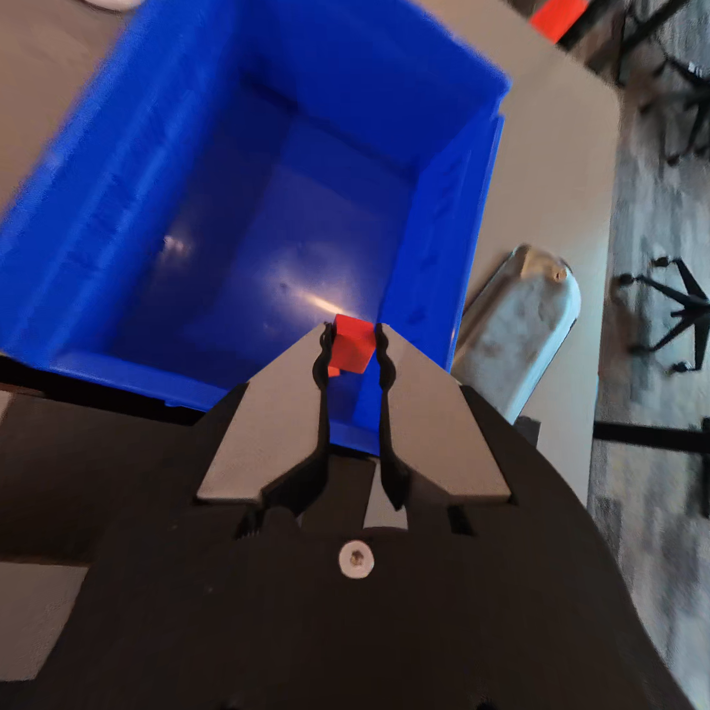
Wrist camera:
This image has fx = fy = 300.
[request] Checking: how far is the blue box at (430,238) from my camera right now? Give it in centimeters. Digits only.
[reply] 24.4
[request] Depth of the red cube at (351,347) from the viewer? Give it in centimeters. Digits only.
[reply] 14.5
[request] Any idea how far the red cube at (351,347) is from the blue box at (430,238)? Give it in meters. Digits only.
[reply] 0.150
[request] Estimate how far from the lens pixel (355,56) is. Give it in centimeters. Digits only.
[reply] 23.1
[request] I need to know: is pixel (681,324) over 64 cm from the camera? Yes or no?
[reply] yes
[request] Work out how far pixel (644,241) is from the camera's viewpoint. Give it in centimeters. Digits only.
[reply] 172.9
